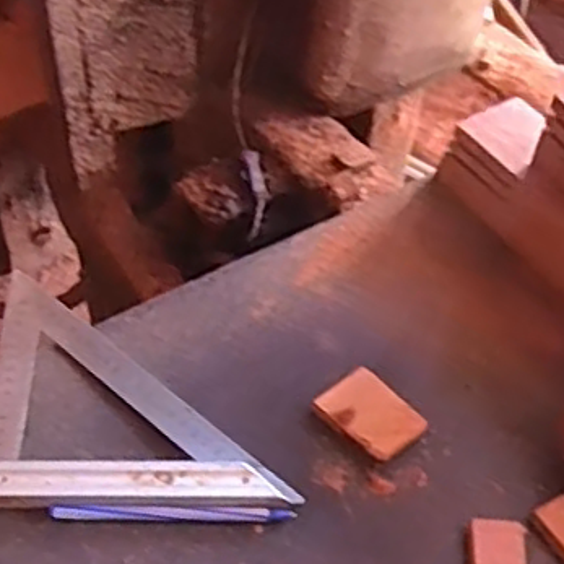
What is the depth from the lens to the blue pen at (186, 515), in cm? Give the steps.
Edges: (48, 515), (295, 515)
Real span across the line of sight ≈ 14.3 cm
Apparent span = 295 − 48 = 247 px
Focal length ≈ 910 px
Depth = focal length × real span ÷ apparent span = 910 × 14.3 ÷ 247 = 52.7 cm
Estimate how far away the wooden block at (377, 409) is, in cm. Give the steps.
Edges: (334, 384), (408, 448)
Real span across the line of sight ≈ 6.0 cm
Apparent span = √((408 − 334)² + (448 − 384)²) = 98 px
Depth = focal length × real span ÷ apparent span = 910 × 6.0 ÷ 98 = 55.7 cm
